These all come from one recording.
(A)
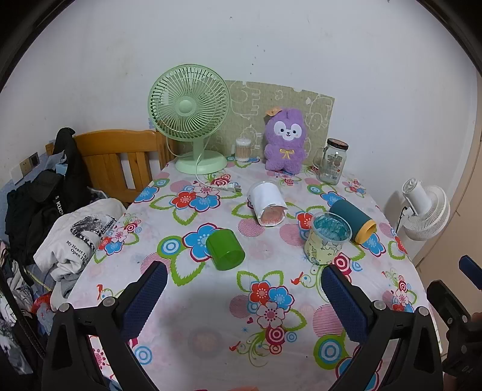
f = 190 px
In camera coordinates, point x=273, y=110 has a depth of 55.4 cm.
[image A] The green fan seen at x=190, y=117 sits 41.2 cm from the camera.
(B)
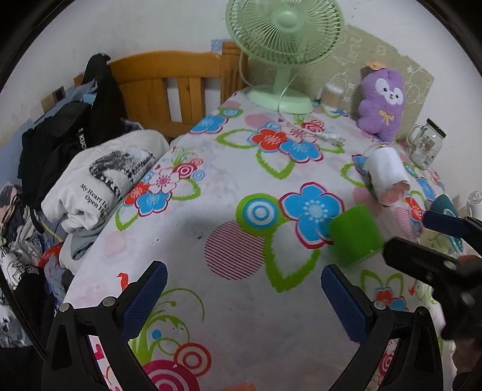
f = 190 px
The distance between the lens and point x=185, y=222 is 18.8 cm.
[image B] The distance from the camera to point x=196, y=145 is 26.8 cm.
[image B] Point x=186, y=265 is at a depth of 16.0 cm.
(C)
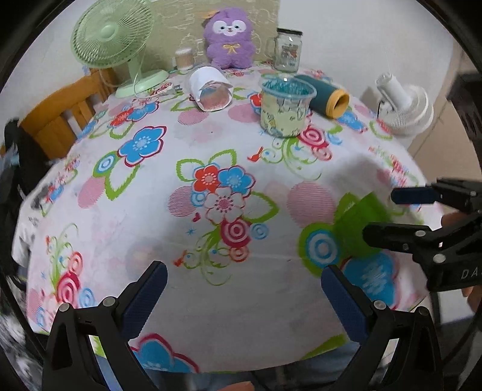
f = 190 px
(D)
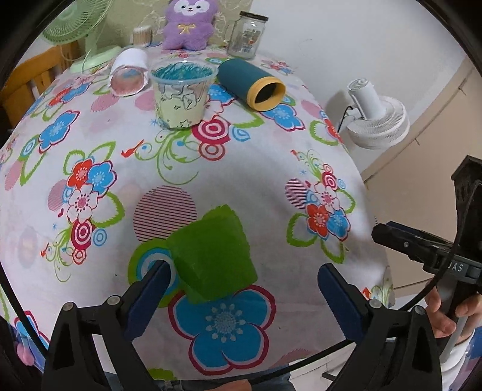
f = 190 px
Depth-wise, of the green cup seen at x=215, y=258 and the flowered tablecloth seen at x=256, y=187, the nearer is the green cup.
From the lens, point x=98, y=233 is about 12.8 cm away.
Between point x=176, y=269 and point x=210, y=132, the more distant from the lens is point x=210, y=132.
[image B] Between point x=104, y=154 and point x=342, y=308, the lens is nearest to point x=342, y=308.
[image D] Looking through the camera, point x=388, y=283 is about 18.5 cm away.
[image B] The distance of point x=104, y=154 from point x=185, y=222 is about 37.6 cm.
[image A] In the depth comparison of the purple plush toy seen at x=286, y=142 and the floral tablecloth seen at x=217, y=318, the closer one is the floral tablecloth.
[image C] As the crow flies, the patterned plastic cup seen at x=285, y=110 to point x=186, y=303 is 23.4 cm.
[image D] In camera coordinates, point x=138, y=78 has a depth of 19.9 cm.
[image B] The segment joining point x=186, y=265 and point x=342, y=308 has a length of 13.3 cm.
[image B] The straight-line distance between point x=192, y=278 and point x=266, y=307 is 7.0 cm.
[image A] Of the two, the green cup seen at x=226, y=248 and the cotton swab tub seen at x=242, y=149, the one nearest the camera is the green cup.
